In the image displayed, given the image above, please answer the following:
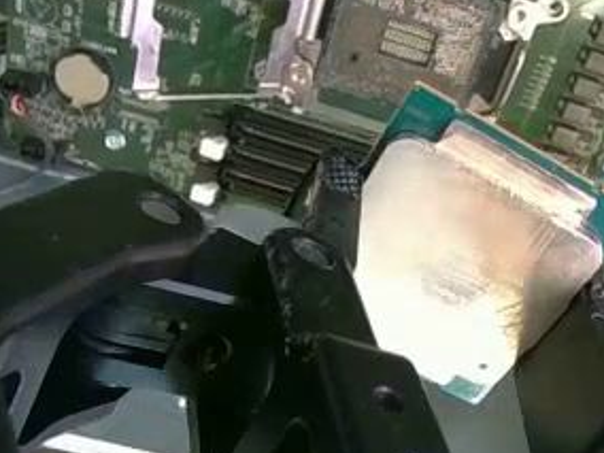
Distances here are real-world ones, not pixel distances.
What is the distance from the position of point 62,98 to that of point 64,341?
0.844ft

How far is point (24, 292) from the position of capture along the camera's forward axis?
84 millimetres

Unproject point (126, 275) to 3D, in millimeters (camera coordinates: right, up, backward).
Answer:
(-20, -6, -98)

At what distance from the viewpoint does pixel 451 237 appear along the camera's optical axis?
0.140 meters

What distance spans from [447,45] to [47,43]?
5.88 inches

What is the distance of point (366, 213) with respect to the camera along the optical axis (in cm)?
13.9

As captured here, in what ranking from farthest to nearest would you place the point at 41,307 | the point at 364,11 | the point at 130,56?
the point at 130,56 → the point at 364,11 → the point at 41,307

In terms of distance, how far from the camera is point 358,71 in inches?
12.65

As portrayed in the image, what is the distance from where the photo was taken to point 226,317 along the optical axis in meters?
0.109

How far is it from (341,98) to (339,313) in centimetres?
23.5

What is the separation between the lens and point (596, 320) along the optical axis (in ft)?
0.436

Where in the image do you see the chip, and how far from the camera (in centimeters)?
(468, 258), 14.1 centimeters

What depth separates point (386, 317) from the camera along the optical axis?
0.466 feet

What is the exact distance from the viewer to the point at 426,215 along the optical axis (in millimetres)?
140

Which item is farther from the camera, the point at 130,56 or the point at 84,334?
the point at 130,56

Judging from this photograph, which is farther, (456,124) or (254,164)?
(254,164)

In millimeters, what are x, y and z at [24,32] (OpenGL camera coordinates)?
(-102, 71, -335)

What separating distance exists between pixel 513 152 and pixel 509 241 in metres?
0.016
